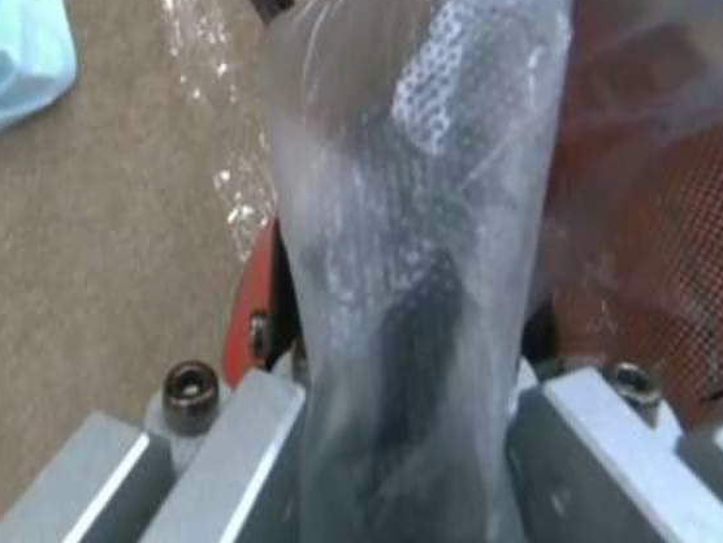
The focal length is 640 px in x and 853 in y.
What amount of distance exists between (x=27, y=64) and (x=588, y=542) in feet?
1.241

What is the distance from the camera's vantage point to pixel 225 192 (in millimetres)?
405

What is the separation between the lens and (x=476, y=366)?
0.086m

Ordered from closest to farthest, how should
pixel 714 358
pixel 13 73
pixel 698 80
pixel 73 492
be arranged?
pixel 73 492 < pixel 698 80 < pixel 714 358 < pixel 13 73

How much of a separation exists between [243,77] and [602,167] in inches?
11.06

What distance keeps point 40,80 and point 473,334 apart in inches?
14.46

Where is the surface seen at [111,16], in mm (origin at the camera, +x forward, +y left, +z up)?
(411, 171, 130)

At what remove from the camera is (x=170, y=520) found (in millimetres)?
71

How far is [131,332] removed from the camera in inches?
14.80

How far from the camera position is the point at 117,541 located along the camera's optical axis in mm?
77

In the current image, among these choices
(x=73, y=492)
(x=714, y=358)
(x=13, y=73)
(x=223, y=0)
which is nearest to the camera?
(x=73, y=492)

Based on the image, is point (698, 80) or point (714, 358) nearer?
point (698, 80)

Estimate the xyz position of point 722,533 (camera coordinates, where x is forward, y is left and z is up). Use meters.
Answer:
(0.069, -0.036, -0.019)

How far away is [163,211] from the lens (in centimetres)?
39.4

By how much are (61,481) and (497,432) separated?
56 mm

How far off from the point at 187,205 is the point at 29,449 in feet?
0.462

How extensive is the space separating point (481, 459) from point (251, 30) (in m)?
0.388

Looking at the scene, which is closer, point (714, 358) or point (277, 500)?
point (277, 500)

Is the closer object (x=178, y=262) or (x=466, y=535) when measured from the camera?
(x=466, y=535)

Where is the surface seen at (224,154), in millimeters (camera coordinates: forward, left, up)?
(410, 91, 58)

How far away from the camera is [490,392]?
87mm

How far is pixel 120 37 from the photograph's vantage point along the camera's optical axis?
0.409m

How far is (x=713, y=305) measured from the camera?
0.706ft
